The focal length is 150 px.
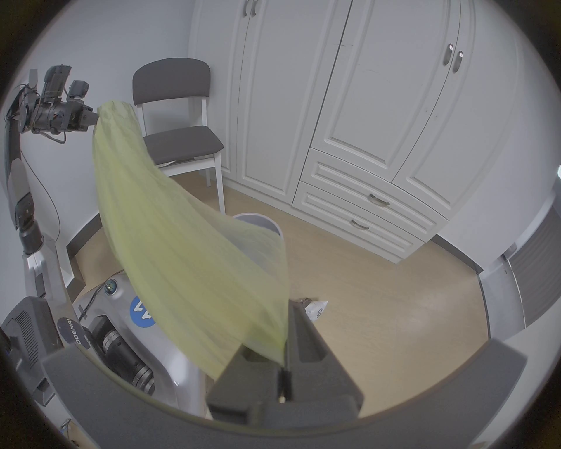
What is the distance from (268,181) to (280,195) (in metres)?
0.109

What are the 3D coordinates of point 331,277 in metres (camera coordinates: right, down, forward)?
(0.257, 0.263, 0.722)

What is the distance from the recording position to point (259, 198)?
3.241 ft

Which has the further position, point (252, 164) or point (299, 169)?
point (252, 164)

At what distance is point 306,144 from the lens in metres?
0.627

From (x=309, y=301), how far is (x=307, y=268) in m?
0.182

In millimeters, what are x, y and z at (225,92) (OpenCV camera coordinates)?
(-274, -658, 579)

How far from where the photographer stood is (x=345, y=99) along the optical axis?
440 millimetres

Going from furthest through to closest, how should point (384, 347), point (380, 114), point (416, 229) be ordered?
point (416, 229)
point (384, 347)
point (380, 114)

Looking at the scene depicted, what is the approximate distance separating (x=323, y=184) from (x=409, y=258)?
2.919 feet

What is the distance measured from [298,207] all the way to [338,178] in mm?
303

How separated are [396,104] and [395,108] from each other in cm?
1.6

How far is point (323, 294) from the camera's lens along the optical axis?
0.655 metres

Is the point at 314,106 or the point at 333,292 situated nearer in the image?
the point at 314,106

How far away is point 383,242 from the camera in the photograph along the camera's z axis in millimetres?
780

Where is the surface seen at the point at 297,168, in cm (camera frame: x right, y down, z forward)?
(8.6, -28.2, 72.6)

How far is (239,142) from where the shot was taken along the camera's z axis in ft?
2.468

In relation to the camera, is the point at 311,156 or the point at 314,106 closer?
the point at 314,106

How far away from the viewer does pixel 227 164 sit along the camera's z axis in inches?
35.08

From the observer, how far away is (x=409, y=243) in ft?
2.281

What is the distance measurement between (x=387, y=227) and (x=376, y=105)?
0.585 m

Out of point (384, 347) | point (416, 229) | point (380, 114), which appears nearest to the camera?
point (380, 114)

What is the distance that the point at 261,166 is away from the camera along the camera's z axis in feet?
2.636
